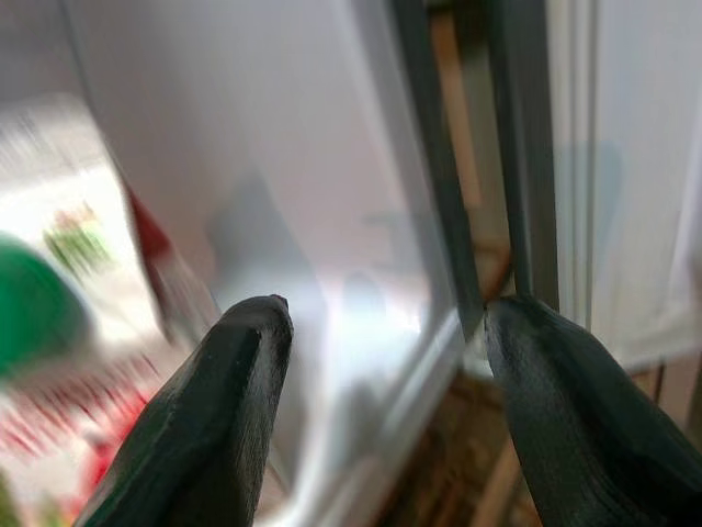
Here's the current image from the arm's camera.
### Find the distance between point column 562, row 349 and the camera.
It's roughly 2.8 inches from the lens.

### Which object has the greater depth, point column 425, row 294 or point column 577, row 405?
Point column 425, row 294, by depth.

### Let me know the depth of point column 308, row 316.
I'd estimate 8.6 inches.

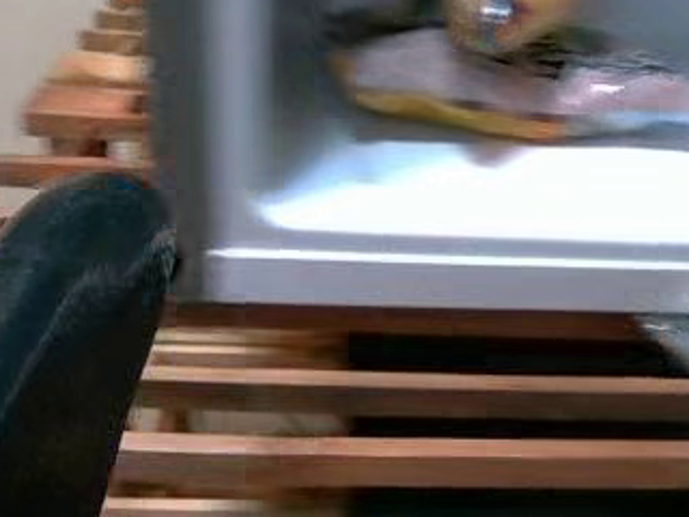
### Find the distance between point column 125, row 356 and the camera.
It's roughly 3.5 inches from the lens.

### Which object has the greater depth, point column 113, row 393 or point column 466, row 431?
Point column 466, row 431, by depth.

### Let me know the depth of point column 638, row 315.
I'd estimate 12.7 inches.

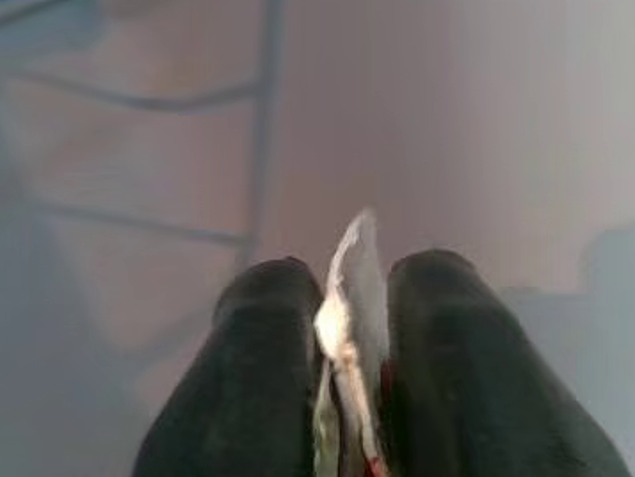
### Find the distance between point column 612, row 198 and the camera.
It's roughly 5.5 inches from the lens.

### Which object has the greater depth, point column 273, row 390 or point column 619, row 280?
Point column 619, row 280, by depth.

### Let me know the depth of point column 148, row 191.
I'd estimate 9.8 inches.

